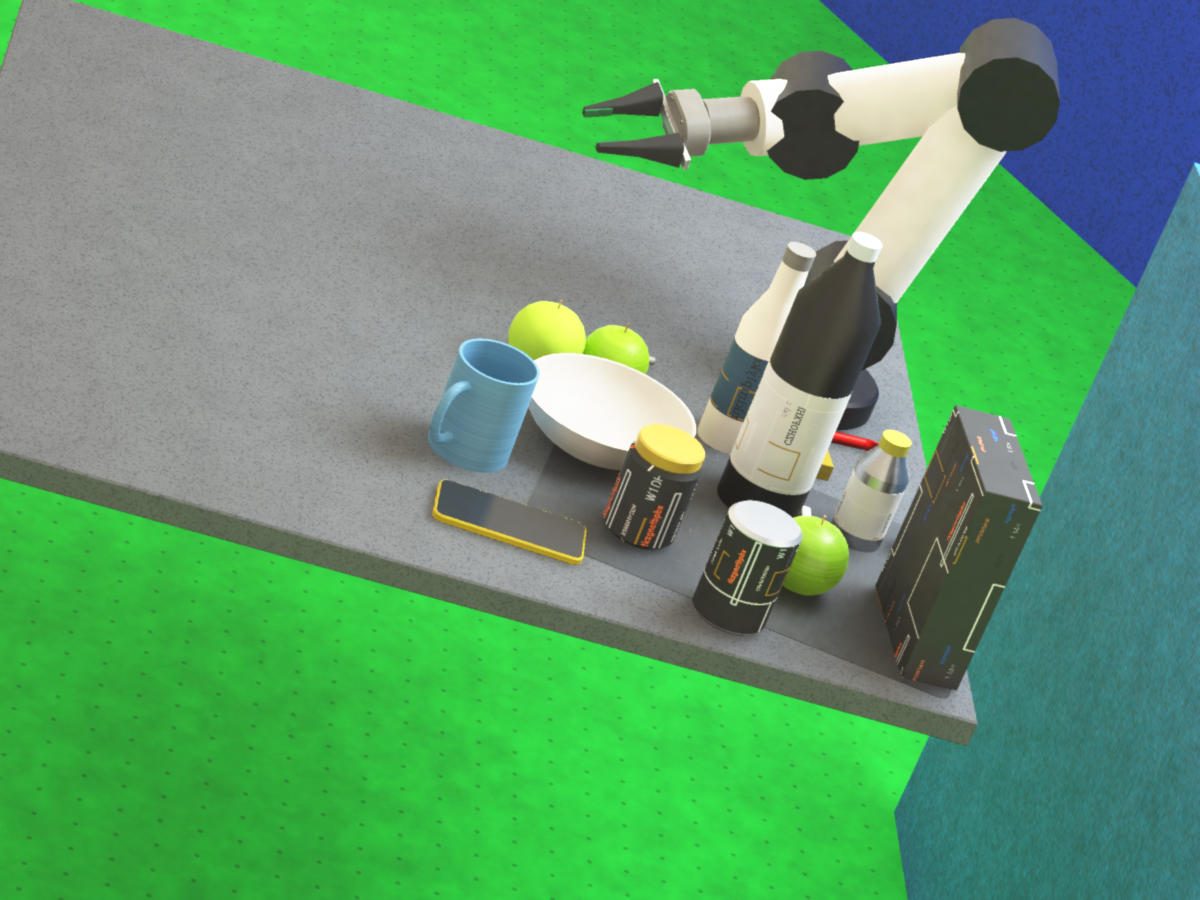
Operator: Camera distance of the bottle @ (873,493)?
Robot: ~3.6 m.
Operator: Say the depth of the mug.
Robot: ~3.5 m.
